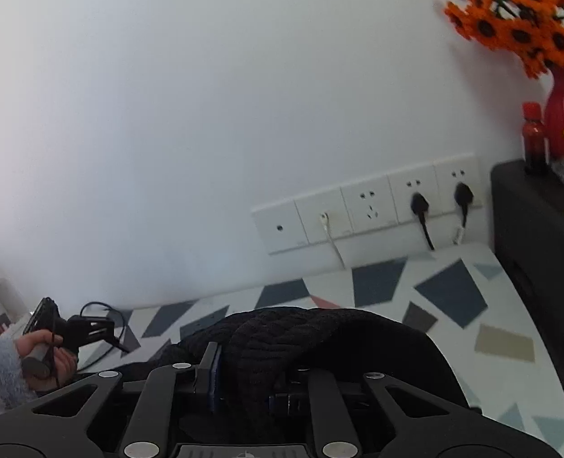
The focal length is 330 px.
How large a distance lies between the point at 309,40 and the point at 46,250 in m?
0.86

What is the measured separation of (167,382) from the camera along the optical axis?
0.250 feet

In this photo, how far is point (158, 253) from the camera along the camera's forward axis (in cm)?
73.5

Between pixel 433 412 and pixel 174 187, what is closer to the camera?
pixel 433 412

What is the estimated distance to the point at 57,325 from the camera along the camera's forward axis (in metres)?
0.44

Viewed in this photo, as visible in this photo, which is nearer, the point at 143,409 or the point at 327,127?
the point at 143,409

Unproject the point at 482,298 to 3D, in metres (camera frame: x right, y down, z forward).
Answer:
(0.309, 0.095, 0.442)

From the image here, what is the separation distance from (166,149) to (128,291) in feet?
1.31

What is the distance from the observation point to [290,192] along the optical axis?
0.63m

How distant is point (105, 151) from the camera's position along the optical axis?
0.65 metres

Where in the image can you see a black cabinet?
[538,246]

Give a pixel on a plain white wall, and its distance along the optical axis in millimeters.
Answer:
(167, 115), 600 millimeters

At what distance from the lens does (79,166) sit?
671mm

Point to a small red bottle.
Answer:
[534,138]

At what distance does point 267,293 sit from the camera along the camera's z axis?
68.9 centimetres

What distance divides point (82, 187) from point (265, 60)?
503mm

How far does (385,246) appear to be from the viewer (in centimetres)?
63.3

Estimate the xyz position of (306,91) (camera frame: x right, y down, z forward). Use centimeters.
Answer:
(4.6, -23.7, 54.5)

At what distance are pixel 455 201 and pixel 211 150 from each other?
46.5 centimetres

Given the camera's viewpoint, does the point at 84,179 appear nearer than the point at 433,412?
No
